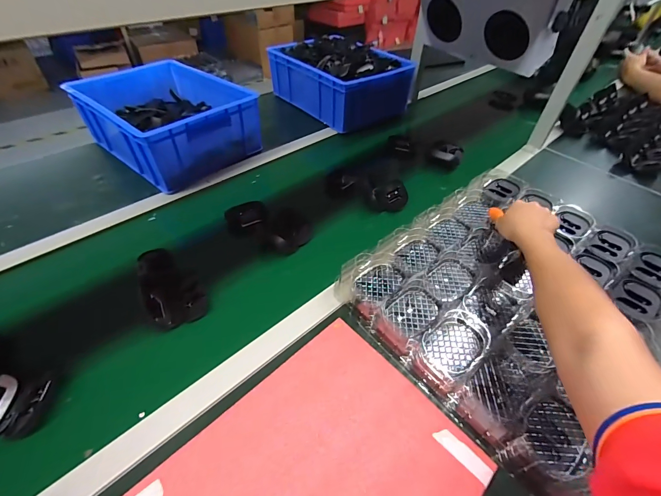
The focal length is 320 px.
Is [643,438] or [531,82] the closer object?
[643,438]

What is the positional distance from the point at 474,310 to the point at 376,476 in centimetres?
26.8

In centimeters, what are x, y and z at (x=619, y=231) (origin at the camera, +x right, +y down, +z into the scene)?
(55.0, -3.1, 60.7)

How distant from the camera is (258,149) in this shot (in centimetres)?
84.0

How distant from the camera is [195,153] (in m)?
0.705

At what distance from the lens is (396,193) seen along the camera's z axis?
0.728 meters

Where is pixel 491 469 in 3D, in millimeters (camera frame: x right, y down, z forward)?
(190, 261, 377)

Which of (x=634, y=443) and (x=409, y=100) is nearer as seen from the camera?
(x=634, y=443)

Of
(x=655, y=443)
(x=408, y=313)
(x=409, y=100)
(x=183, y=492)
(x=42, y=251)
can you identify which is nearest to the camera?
(x=655, y=443)

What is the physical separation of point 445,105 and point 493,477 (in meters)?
1.124

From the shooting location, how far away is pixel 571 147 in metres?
1.000

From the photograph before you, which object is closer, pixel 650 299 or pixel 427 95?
pixel 650 299

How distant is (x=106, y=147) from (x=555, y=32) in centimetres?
108.3

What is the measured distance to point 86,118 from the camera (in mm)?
782

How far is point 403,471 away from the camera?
37.3cm

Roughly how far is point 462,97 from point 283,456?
3.988 ft

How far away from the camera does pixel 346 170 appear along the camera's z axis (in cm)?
83.2

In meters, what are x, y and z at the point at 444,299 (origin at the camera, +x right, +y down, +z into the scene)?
(0.182, 0.082, 0.510)

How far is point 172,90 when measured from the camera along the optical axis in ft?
3.073

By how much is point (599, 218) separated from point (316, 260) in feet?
2.641

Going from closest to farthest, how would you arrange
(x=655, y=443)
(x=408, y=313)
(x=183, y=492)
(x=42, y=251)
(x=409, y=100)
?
(x=655, y=443)
(x=183, y=492)
(x=408, y=313)
(x=42, y=251)
(x=409, y=100)

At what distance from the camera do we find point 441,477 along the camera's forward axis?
0.370 metres

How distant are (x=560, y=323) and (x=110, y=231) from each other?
78.5cm
